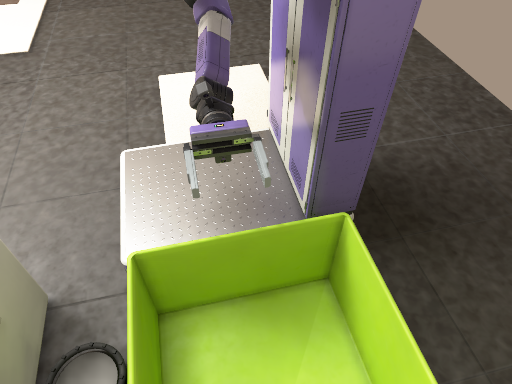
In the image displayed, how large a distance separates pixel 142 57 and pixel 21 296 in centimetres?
172.0

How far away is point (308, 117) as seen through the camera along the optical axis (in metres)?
0.982

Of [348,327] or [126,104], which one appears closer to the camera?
[348,327]

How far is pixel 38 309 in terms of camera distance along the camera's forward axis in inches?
45.38

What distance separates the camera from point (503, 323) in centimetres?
119.2

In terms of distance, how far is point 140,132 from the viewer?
6.067ft

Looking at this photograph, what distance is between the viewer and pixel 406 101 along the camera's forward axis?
2.027m

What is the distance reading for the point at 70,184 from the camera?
1609 mm

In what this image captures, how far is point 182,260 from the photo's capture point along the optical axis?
1018mm

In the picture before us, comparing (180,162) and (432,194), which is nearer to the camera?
(180,162)

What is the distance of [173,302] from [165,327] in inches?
3.24

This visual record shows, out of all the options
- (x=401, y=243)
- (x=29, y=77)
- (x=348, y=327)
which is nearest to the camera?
(x=348, y=327)

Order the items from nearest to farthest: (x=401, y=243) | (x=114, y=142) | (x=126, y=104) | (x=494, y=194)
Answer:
(x=401, y=243) < (x=494, y=194) < (x=114, y=142) < (x=126, y=104)

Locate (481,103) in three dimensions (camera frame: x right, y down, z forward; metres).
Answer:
(1.200, -0.471, 2.014)

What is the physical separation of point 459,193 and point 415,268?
457mm

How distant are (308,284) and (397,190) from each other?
1.998 ft

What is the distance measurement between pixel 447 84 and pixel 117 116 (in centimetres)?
181.8

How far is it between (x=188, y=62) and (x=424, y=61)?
144.6 cm

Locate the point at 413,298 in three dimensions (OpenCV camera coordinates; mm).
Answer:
(520, 352, 1250)

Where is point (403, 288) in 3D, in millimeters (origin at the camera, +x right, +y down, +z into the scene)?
(497, 325, 1275)

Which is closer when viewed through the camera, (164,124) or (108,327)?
(108,327)

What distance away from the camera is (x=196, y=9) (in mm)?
908

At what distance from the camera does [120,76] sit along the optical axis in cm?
220.5
